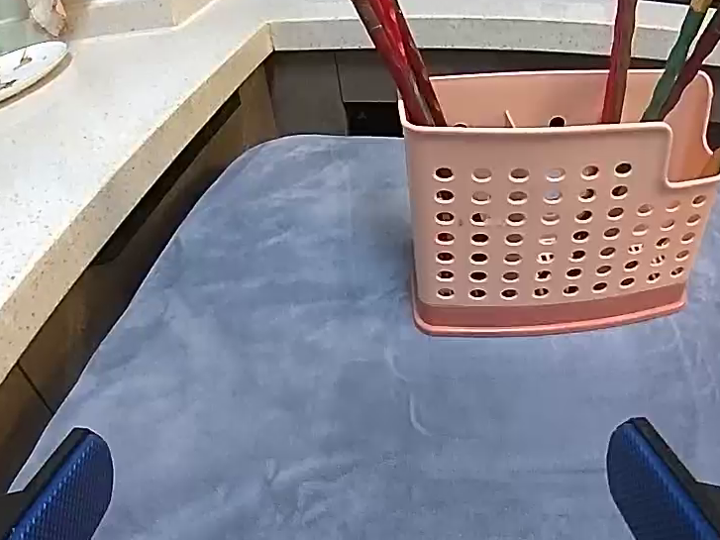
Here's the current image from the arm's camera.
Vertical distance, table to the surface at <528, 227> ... 3.3 inches
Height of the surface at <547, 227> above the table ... 3.3 inches
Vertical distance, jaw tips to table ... 7.1 inches
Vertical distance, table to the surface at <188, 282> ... 0.0 inches
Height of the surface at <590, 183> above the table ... 4.4 inches
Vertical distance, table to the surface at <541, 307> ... 0.8 inches
